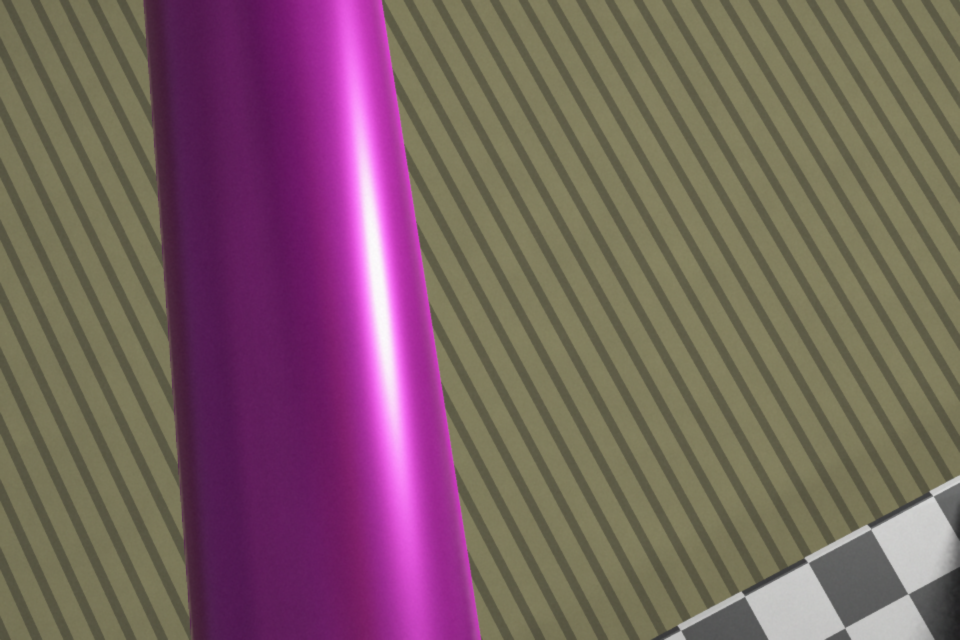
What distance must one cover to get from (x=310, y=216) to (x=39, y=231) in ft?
4.649

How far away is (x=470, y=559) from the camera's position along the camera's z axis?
1.616m

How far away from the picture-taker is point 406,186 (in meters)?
0.357

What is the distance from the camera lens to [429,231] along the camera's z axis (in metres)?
1.693

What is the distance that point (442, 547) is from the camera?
0.310m

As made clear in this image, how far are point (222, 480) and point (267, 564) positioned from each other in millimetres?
19

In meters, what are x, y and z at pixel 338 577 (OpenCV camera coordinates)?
(-0.023, 0.042, 0.296)

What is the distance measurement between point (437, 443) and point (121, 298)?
4.571ft

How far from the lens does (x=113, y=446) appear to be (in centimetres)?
164.2

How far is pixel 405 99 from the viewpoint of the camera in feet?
5.663

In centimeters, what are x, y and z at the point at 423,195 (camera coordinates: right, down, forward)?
(-5.3, -11.7, 170.2)

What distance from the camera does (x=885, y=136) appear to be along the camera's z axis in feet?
5.628

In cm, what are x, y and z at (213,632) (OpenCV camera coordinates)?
(-4.4, 5.2, 30.2)

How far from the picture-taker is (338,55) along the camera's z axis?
0.353 m

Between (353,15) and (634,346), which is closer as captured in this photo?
(353,15)

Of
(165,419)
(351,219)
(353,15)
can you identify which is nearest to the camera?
(351,219)

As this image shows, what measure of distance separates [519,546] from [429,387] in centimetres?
130.4

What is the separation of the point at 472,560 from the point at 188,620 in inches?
10.09

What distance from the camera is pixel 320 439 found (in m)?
0.308

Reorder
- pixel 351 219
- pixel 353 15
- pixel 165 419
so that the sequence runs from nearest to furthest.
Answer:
pixel 351 219, pixel 353 15, pixel 165 419

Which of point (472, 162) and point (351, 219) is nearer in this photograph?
point (351, 219)

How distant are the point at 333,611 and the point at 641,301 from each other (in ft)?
4.574
